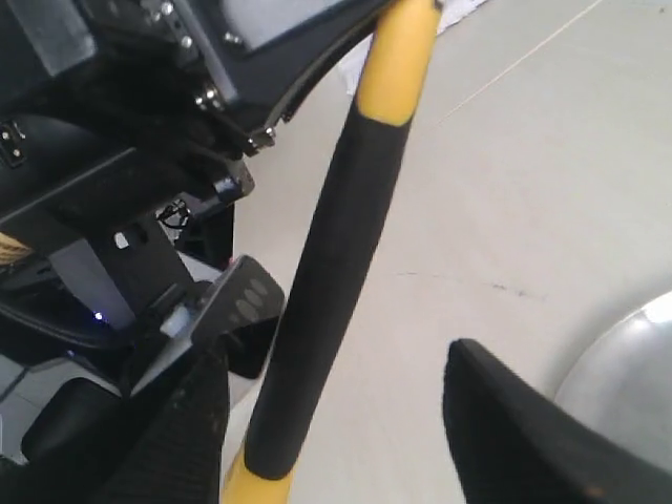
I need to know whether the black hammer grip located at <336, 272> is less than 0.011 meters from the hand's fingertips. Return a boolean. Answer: false
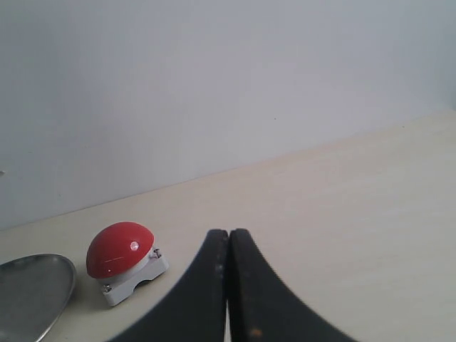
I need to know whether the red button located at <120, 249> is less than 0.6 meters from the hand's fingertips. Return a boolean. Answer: true
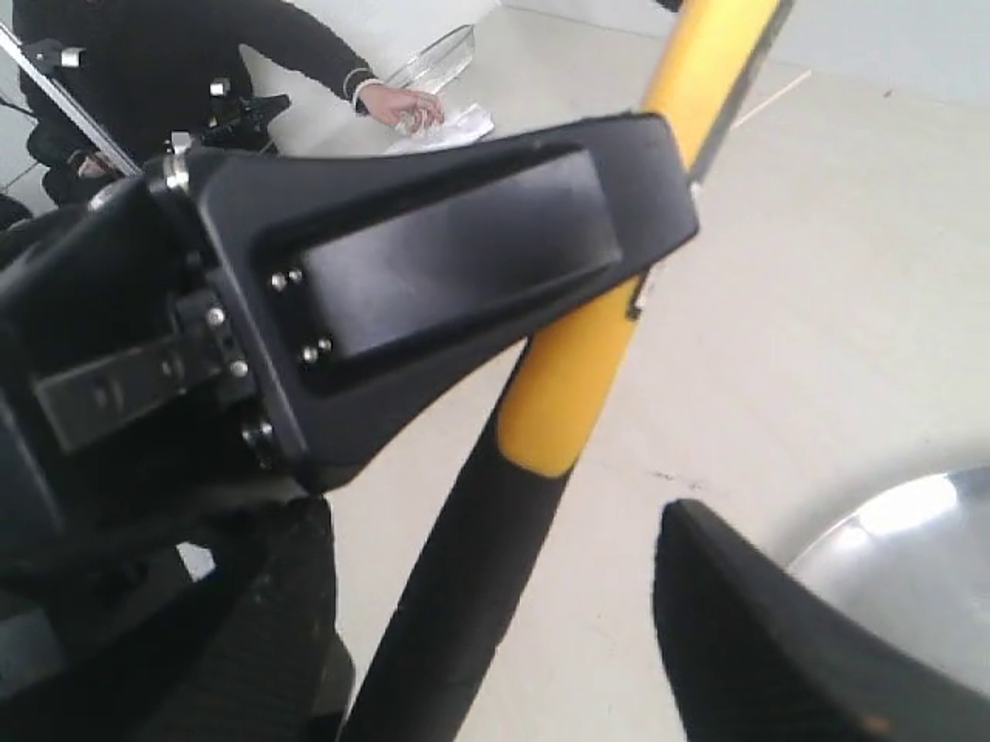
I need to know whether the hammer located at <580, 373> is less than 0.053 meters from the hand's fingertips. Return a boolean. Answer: true
